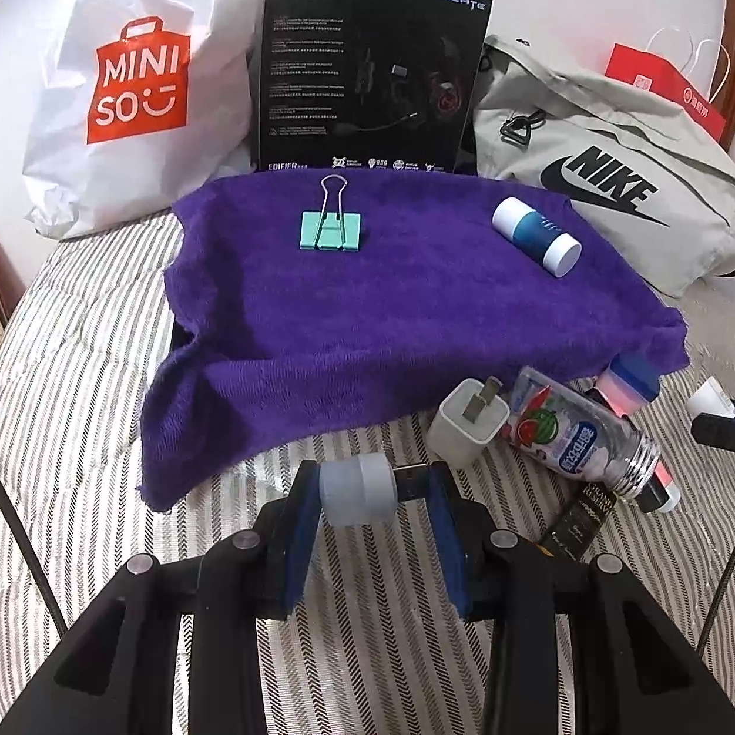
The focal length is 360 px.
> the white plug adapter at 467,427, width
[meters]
0.027
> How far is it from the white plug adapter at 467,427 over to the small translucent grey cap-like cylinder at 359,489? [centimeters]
5.9
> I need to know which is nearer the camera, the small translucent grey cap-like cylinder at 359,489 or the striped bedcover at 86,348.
small translucent grey cap-like cylinder
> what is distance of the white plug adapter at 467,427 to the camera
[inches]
5.6
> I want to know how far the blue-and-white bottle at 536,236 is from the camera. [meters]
0.251
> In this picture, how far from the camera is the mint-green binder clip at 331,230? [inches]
9.3
